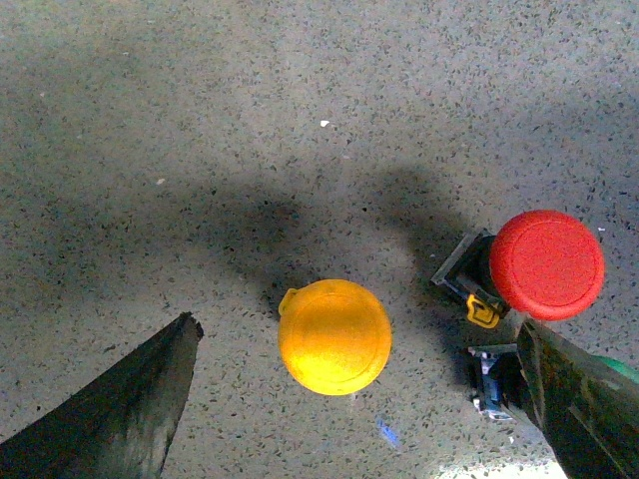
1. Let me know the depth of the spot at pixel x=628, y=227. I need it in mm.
212 millimeters.
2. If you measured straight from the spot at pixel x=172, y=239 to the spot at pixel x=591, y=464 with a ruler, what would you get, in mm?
198 millimeters.
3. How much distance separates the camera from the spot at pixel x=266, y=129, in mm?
228 millimeters.
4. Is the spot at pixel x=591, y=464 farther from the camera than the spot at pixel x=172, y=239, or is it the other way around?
The spot at pixel x=172, y=239.
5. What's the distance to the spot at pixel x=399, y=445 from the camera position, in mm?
196 millimeters.
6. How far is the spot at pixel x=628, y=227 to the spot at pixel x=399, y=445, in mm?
167 millimeters.
